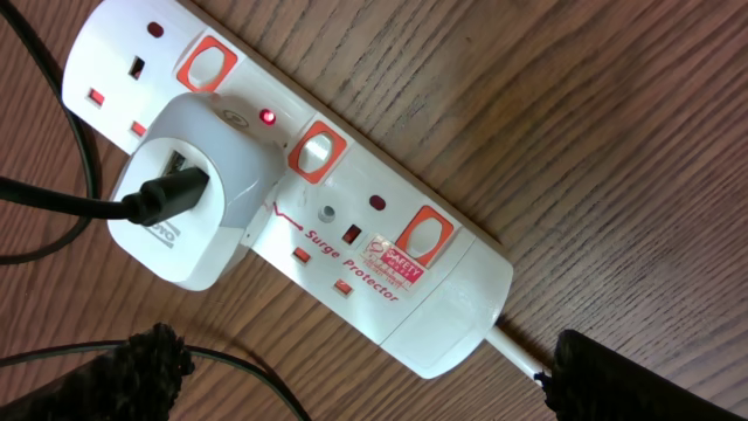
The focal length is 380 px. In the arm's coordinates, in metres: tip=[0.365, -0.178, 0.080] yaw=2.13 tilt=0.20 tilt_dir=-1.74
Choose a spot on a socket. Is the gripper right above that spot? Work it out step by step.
Socket: pixel (386, 252)
Going straight down, the gripper lands at: (394, 250)
Error right in the image ≈ -0.004 m
Error up in the image ≈ 0.000 m
Image right, in the arm's axes = (cos(yaw), sin(yaw)) = (cos(2.13), sin(2.13)) = (-0.531, 0.848)
Image up, in the arm's axes = (-sin(yaw), cos(yaw)) = (-0.848, -0.531)
Move = error right × image right + error up × image up = -0.004 × (-0.531, 0.848) + 0.000 × (-0.848, -0.531) = (0.002, -0.003) m
Goal = tip + move = (0.365, -0.178) + (0.002, -0.003) = (0.367, -0.181) m
Length of the move = √(0.002² + (-0.003)²) = 0.004 m
Lined up (within 0.02 m)? 0.004 < 0.02, so yes
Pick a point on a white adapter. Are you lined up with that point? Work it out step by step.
White adapter: pixel (213, 243)
Going straight down, the gripper lands at: (394, 250)
Error right in the image ≈ -0.061 m
Error up in the image ≈ 0.011 m
Image right, in the arm's axes = (cos(yaw), sin(yaw)) = (cos(2.13), sin(2.13)) = (-0.531, 0.848)
Image up, in the arm's axes = (-sin(yaw), cos(yaw)) = (-0.848, -0.531)
Move = error right × image right + error up × image up = -0.061 × (-0.531, 0.848) + 0.011 × (-0.848, -0.531) = (0.023, -0.058) m
Goal = tip + move = (0.365, -0.178) + (0.023, -0.058) = (0.388, -0.236) m
Length of the move = √(0.023² + (-0.058)²) = 0.062 m
Lined up (within 0.02 m)? 0.062 ≥ 0.02, so no
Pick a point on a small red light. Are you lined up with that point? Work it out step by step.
Small red light: pixel (269, 118)
Going straight down, the gripper lands at: (394, 250)
Error right in the image ≈ -0.050 m
Error up in the image ≈ 0.052 m
Image right, in the arm's axes = (cos(yaw), sin(yaw)) = (cos(2.13), sin(2.13)) = (-0.531, 0.848)
Image up, in the arm's axes = (-sin(yaw), cos(yaw)) = (-0.848, -0.531)
Move = error right × image right + error up × image up = -0.050 × (-0.531, 0.848) + 0.052 × (-0.848, -0.531) = (-0.018, -0.070) m
Goal = tip + move = (0.365, -0.178) + (-0.018, -0.070) = (0.347, -0.248) m
Length of the move = √((-0.018)² + (-0.070)²) = 0.072 m
Lined up (within 0.02 m)? 0.072 ≥ 0.02, so no
